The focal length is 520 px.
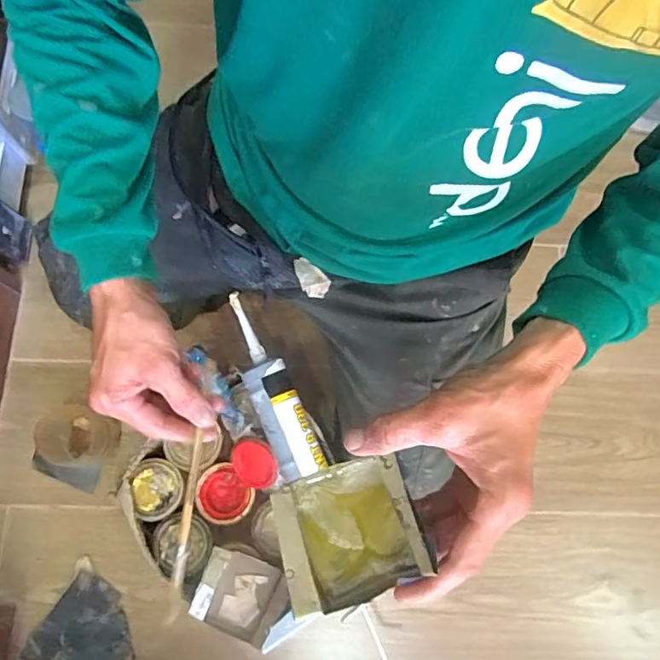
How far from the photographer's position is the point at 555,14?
228 mm

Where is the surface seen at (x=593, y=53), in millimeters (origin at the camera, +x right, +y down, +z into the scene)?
(123, -129, 245)

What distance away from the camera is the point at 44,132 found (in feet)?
1.20

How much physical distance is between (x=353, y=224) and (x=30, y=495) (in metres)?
0.61

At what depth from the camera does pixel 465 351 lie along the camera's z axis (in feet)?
1.79

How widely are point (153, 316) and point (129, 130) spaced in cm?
14.4

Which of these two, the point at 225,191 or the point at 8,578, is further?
the point at 8,578

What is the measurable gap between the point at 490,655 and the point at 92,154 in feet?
2.50

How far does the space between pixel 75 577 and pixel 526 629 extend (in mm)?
615

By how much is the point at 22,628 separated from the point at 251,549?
0.33 metres

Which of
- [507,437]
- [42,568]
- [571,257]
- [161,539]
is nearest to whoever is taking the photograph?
[507,437]

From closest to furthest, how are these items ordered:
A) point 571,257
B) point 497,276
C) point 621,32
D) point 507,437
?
point 621,32 < point 507,437 < point 571,257 < point 497,276

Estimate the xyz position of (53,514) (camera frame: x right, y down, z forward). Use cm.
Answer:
(-38.2, 25.5, 72.3)

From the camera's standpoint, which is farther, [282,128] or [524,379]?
[282,128]

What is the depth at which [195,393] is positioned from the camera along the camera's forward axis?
1.280 feet

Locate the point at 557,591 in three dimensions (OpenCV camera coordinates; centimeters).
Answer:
(31.5, 36.2, 72.6)

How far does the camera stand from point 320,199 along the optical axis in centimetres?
43.4

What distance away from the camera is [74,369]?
758 millimetres

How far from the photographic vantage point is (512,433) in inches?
11.33

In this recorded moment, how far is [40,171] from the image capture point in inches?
33.80

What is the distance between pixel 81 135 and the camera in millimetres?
362

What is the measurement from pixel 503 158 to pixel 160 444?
0.54m

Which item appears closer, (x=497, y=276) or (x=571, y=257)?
(x=571, y=257)
